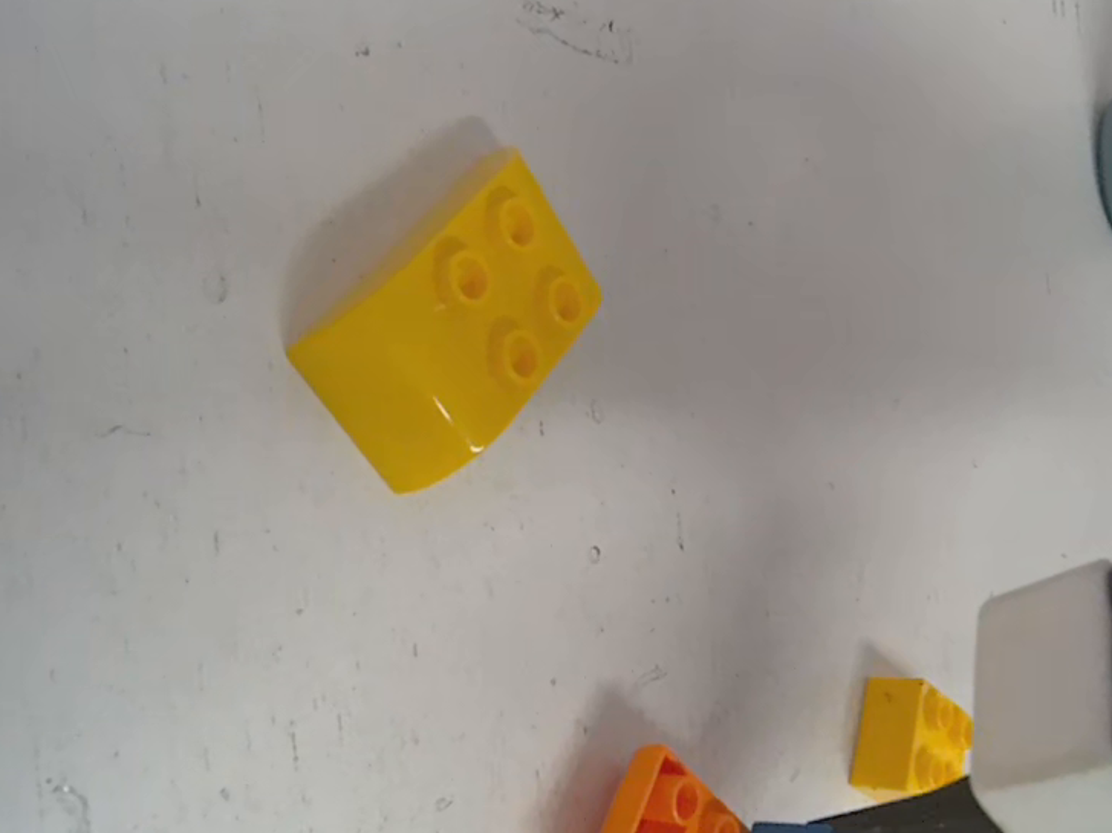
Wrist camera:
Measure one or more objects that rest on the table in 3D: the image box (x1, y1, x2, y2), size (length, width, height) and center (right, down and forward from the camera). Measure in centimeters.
1. yellow toy block: [289, 151, 601, 494]; [5.3, 3.4, 2.2]; [-2.0, -1.5, 19.7] cm

